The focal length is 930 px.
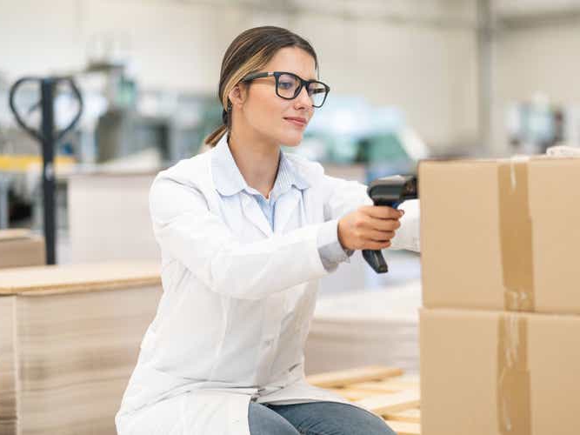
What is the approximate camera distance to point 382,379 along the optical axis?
9.29ft

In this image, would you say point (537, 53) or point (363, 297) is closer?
point (363, 297)

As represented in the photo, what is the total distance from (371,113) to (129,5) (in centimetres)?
432

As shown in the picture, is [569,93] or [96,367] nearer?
[96,367]

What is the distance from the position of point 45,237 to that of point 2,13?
7298 mm

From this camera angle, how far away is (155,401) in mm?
1887

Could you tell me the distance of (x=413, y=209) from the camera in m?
1.95

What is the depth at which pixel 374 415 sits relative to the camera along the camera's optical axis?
6.41 feet

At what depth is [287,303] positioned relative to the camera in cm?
190

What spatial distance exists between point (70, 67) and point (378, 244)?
9.77m

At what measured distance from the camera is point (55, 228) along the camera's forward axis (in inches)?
142

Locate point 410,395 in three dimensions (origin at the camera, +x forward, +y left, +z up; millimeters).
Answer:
(2485, -320, -474)

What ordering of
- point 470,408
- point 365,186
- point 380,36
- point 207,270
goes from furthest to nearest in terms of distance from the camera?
point 380,36 > point 365,186 > point 207,270 > point 470,408

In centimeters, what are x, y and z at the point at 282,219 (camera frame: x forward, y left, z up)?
(192, 2, 0)

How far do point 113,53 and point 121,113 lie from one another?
68.2 inches

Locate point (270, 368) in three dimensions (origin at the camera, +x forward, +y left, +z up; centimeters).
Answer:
(194, 4, -31)

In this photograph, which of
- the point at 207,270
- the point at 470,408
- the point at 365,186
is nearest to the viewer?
the point at 470,408

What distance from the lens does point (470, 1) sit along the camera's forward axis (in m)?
16.5

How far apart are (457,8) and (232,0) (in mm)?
5283

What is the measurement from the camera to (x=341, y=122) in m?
13.4

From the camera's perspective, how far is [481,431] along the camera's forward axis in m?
1.38

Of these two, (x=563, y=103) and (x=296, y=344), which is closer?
(x=296, y=344)

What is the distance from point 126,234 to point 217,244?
364 cm
